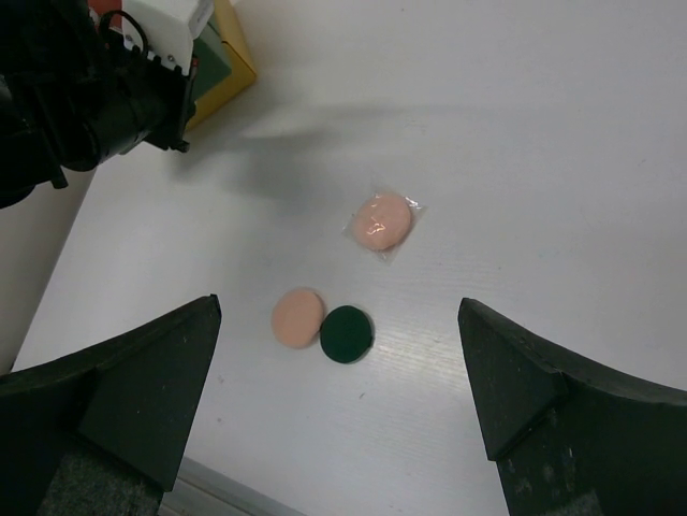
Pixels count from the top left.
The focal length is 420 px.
How much distance lies between pixel (595, 215) and pixel (189, 67), point to point? Report lengths in cm. Just the number.
36.6
camera to pixel (595, 215) distance pls
Report lengths in cm. Just the number.
33.6
Figure out whether pixel (645, 387) or pixel (189, 67) is nearer the camera.
pixel (645, 387)
Pixel (488, 149) — depth? Report lengths in cm. Just the number.
39.6
